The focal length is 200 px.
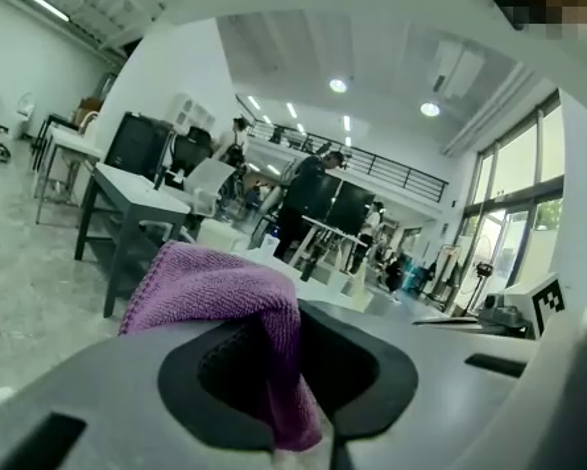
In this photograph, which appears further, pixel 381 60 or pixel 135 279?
pixel 381 60

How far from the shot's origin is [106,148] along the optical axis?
1755 mm

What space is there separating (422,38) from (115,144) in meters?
6.67

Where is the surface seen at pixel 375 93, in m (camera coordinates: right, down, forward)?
(3.096, -5.033, 5.909)

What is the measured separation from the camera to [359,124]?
6476 mm

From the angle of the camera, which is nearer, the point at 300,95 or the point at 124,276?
the point at 124,276

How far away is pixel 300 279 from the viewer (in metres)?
0.94

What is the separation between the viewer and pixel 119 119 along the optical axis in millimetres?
1773

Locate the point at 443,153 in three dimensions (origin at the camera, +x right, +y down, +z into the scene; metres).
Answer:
(5.252, -2.594, 5.677)

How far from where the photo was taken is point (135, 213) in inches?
32.83

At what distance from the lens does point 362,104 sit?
240.93 inches

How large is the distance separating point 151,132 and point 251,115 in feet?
23.35

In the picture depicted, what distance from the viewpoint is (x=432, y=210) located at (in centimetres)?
572.8

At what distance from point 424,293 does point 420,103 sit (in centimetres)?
590.8

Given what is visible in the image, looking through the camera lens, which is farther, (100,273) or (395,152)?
(395,152)

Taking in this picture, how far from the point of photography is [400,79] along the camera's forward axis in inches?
185.70

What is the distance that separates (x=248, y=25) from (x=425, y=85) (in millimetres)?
6170

